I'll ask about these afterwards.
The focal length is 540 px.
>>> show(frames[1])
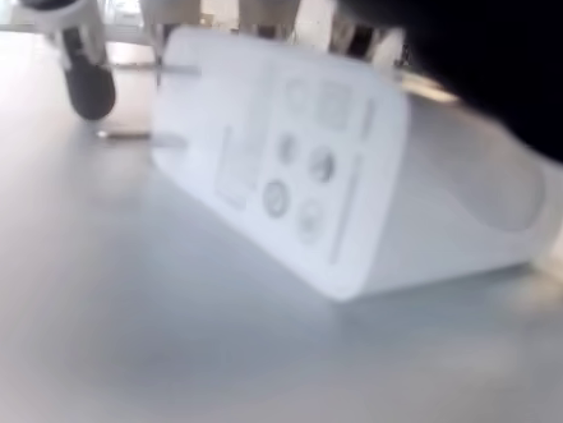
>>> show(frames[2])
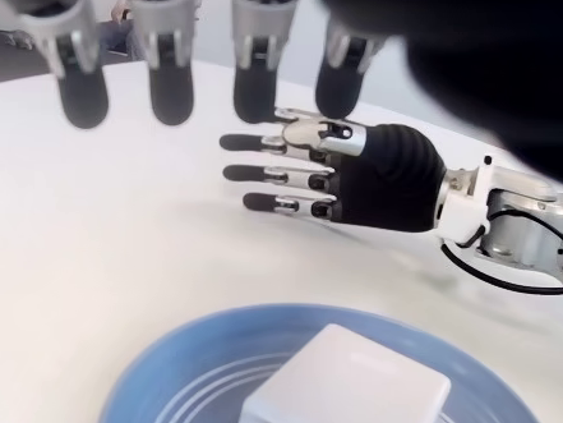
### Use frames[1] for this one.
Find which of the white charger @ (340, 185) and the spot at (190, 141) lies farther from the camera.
I think the spot at (190, 141).

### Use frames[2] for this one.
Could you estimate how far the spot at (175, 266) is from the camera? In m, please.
I'd estimate 0.307m.

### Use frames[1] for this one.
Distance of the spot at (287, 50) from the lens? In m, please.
The spot at (287, 50) sits about 0.078m away.

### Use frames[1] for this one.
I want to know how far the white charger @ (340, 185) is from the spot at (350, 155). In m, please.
It's about 0.005m.

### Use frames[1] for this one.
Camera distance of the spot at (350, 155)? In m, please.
It's 0.072m away.

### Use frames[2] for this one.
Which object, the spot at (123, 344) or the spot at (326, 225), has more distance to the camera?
That would be the spot at (326, 225).

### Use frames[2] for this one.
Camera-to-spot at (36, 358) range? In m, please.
About 0.208m.

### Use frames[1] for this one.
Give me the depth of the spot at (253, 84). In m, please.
The spot at (253, 84) sits about 0.085m away.

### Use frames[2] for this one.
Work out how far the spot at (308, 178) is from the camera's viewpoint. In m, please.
That's 0.394m.

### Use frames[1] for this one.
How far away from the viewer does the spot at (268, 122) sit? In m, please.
0.083m from the camera.

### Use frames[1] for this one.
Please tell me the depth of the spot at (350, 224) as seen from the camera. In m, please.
0.074m or so.

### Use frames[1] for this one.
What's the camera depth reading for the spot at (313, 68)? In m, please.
Estimated at 0.075m.

